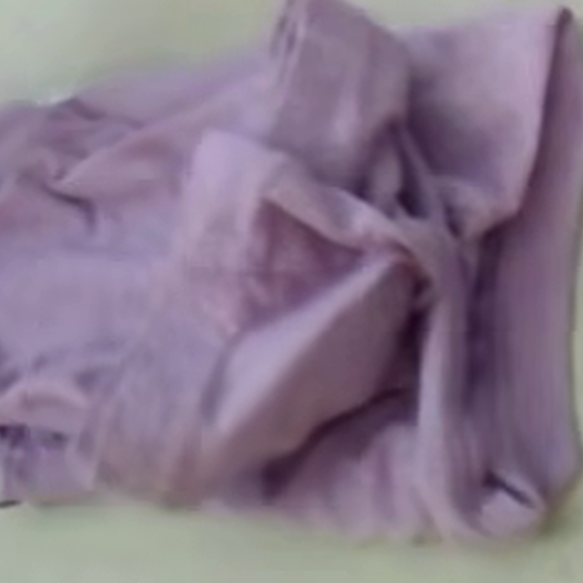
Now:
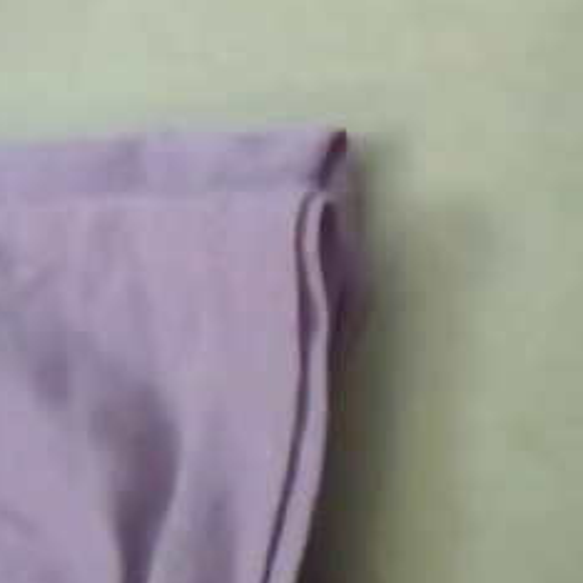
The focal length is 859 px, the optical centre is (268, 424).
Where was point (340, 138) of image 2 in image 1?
[565, 16]
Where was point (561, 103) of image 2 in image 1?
out of view
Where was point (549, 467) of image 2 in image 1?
out of view
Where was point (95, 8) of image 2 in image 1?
out of view
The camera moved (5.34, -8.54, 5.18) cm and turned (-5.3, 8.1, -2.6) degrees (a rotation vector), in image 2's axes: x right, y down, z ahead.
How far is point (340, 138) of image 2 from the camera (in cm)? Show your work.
Same point in image 1: (565, 16)
Lens distortion: too large to triangulate
Depth by eye ≈ 19.3 cm
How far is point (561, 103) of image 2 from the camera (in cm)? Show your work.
Same point in image 1: out of view, so can't triangulate
Depth by eye ≈ 18.5 cm
